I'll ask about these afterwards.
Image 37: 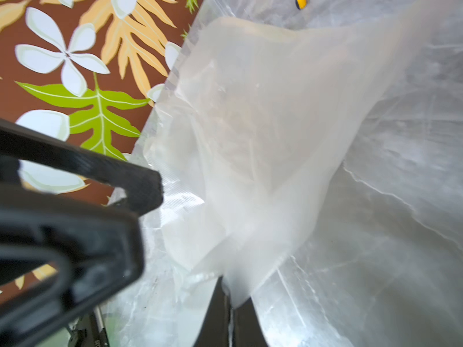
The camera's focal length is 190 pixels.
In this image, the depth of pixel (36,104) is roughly 38 cm.
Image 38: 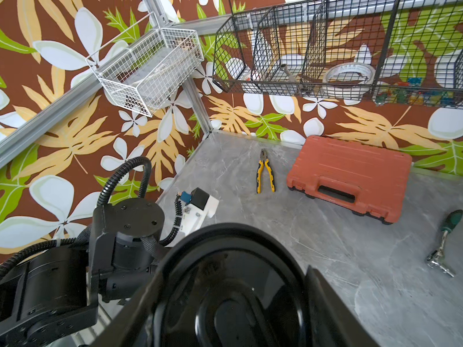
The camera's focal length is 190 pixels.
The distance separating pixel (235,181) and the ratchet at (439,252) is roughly 51 cm.
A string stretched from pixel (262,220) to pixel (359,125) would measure 37 cm.
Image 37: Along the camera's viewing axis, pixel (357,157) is 16 cm out.
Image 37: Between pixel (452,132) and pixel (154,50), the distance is 58 cm.
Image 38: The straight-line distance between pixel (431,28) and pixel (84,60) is 74 cm.
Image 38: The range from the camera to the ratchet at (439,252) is 42 cm.
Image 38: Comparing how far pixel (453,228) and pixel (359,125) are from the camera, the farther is pixel (359,125).
